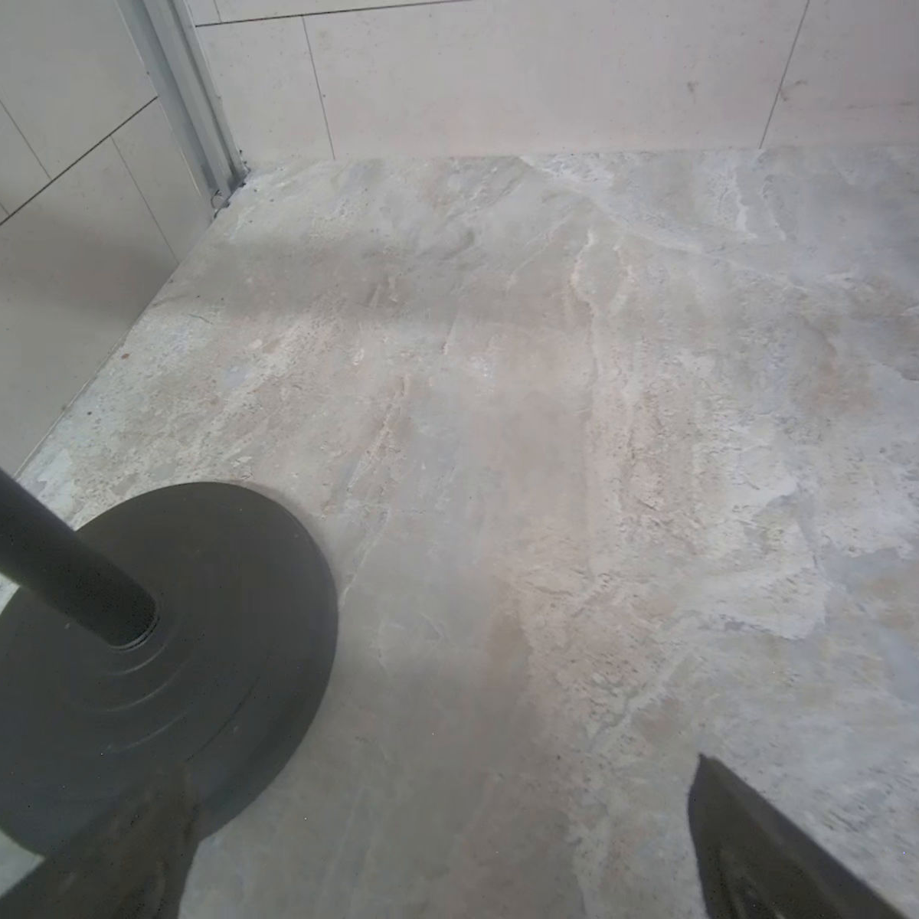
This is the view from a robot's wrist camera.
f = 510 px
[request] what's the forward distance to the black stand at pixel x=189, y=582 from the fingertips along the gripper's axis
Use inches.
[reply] 2.9
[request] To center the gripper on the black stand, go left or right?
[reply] left
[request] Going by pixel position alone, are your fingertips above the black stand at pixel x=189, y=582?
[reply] no
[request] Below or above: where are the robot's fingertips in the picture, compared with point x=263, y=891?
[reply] above
